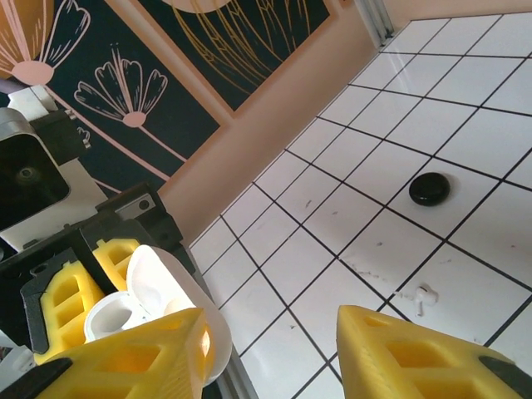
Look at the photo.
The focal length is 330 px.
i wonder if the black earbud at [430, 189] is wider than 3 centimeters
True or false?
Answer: True.
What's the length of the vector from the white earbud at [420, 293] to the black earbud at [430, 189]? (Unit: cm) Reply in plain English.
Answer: Estimated: 13.4 centimeters.
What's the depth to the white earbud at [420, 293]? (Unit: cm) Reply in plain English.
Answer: Looks like 36.9 centimeters.
